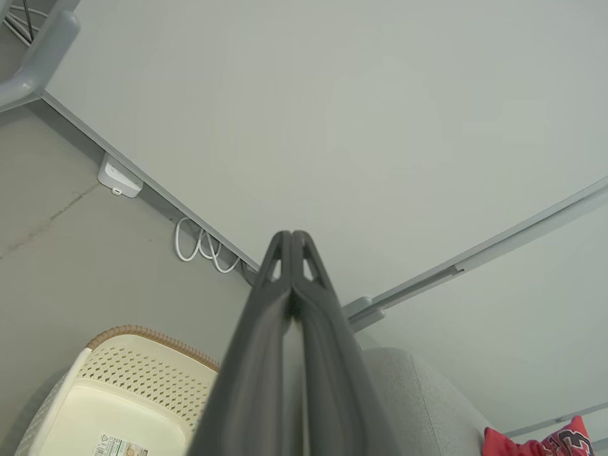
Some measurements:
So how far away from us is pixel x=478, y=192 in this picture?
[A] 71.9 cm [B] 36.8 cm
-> A
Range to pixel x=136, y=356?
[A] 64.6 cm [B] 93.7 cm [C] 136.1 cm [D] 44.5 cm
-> D
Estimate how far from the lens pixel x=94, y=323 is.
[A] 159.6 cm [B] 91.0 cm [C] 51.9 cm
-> C
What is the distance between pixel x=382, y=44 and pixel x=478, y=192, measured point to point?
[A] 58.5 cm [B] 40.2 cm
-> B
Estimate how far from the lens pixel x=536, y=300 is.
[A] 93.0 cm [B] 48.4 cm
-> A
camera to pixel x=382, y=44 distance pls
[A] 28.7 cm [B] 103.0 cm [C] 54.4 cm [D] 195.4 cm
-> C
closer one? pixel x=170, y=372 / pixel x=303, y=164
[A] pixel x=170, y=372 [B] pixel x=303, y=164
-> A
